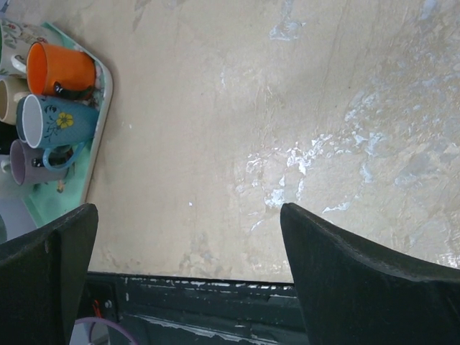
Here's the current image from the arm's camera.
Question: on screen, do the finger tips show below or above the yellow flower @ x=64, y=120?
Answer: below

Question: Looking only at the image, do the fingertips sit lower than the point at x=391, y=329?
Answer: no

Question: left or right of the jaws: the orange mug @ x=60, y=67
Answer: left

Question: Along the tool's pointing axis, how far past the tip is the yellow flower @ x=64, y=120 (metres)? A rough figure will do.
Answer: 0.28 metres

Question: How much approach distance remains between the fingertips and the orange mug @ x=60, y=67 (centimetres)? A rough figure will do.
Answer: 35 centimetres

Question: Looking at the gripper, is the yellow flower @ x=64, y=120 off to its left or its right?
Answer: left

